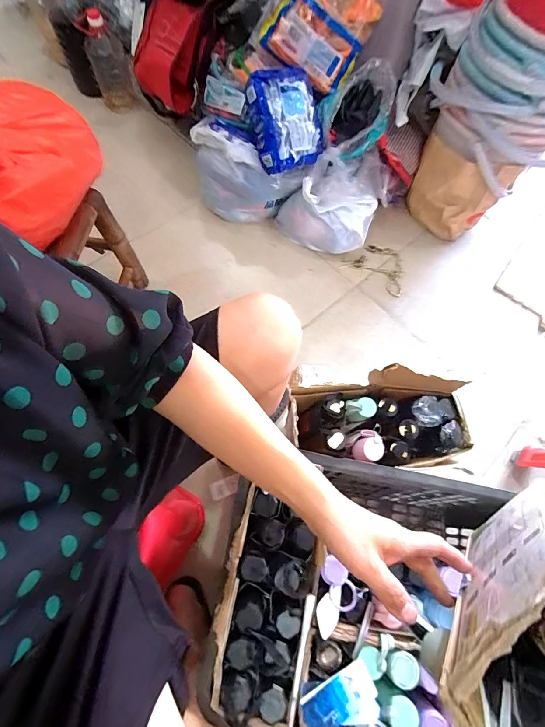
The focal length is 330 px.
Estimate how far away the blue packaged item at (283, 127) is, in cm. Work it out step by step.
Edge pixels: (271, 68), (295, 168)
True span ~ 27.7 cm
Apparent span = sqrt((295 - 271)**2 + (168 - 68)**2) = 103 px
Distance = focal length * true span / apparent span = 330 * 27.7 / 103 = 88.7 cm
